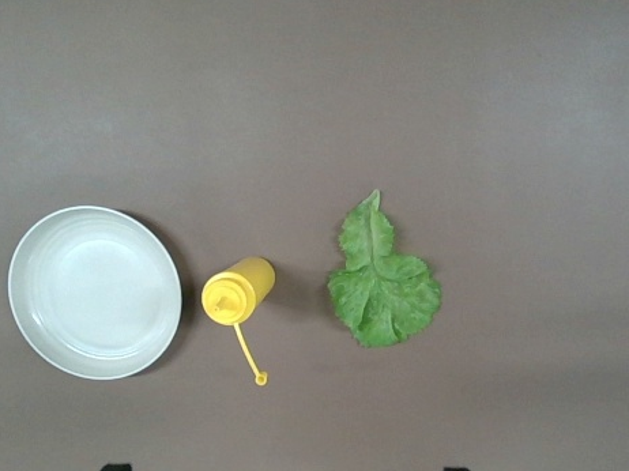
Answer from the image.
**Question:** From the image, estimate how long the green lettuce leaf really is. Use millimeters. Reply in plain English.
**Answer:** In the real world, the longest dimension of the green lettuce leaf is about 144 mm.

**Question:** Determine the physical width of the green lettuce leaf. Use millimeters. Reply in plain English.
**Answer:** The span of the green lettuce leaf from edge to edge is 96 mm.

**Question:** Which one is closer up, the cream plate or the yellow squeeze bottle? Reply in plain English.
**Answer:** The cream plate and the yellow squeeze bottle differ in depth, and the closer of them is the yellow squeeze bottle.

